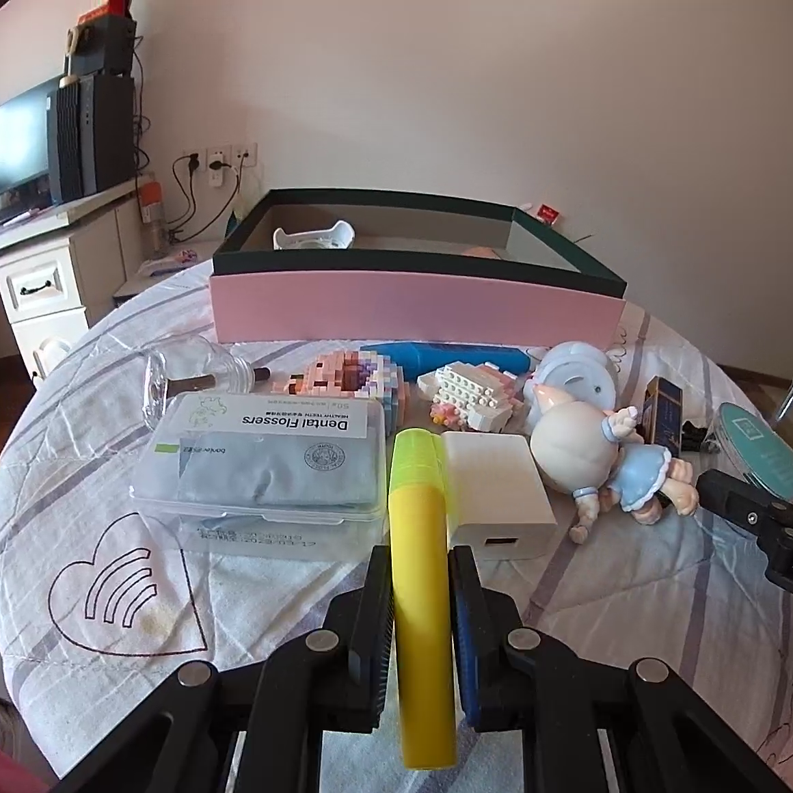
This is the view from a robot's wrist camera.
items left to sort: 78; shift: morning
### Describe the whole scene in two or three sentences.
A black gripper holds up a yellow marker over a round table covered with a pale quilted cloth. Small items such as a plastic case, a clear bottle, a figurine and block-built toys are spread across the table, with an open pink and dark green box behind them. In the background are a pale wall with power outlets and a white cabinet with a screen on it.

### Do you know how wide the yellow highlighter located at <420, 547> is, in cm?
Approx. 1.3 cm

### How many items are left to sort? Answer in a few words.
78 items

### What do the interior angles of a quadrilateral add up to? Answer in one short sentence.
They add up to 360 degrees.

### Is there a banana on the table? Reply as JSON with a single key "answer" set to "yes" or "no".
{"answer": "no"}

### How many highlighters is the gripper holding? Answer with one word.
One

